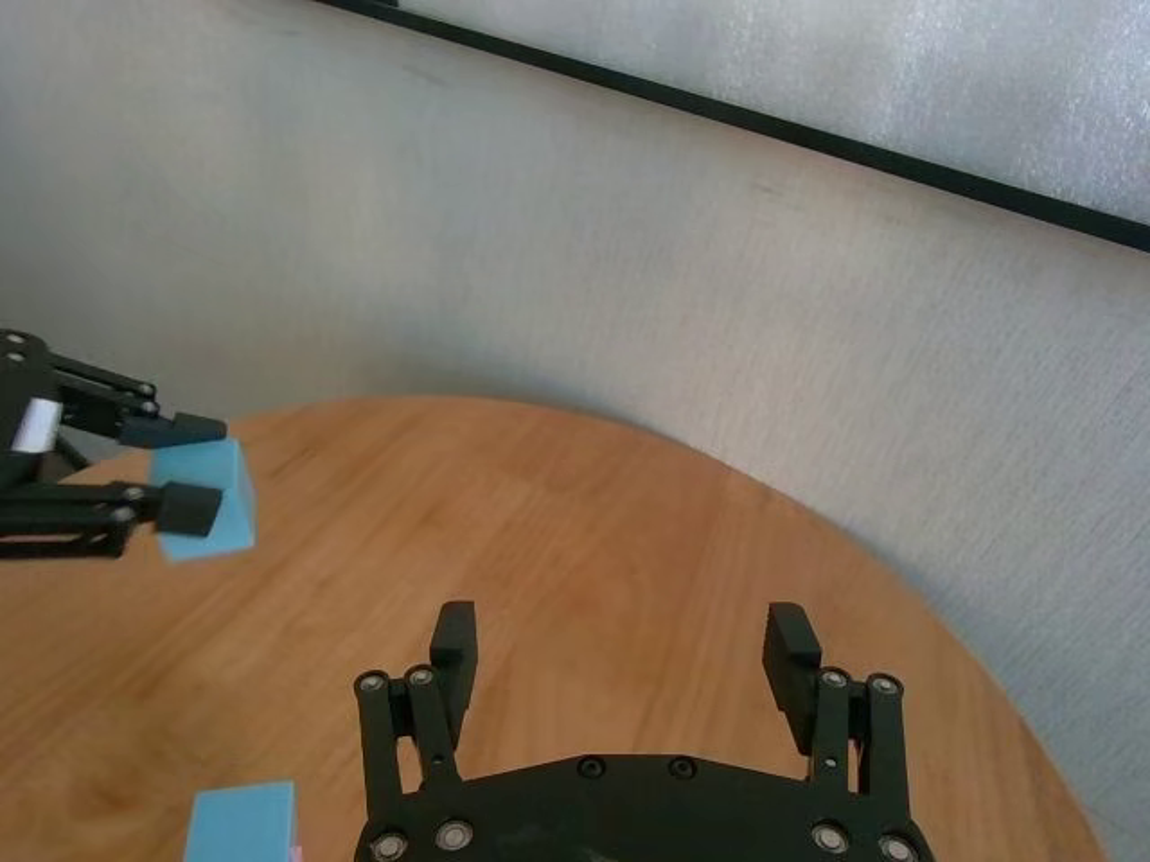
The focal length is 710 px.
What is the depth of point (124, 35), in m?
0.79
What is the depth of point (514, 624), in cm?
38.8
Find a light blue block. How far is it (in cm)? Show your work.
Location: (241, 825)
Edges: (191, 821), (295, 821)
Size in pixels = 295 − 191 = 104 px
Real size ≈ 3.2 cm
Distance = focal length × real size / size in pixels = 710 × 3.2 / 104 = 21.8 cm
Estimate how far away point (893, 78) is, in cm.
37.9
